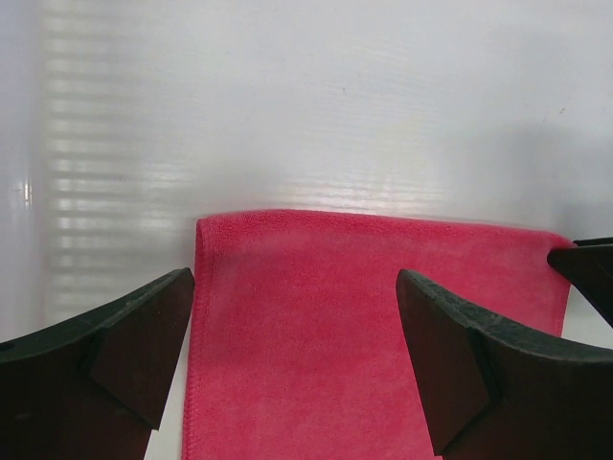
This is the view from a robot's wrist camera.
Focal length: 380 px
estimated depth of the point at 226,127	0.222 m.
the point at 226,127 to the point at 303,125 straight line	0.047 m.
the point at 193,114 depth estimate	0.216 m.
the point at 579,195 z-depth	0.301 m.
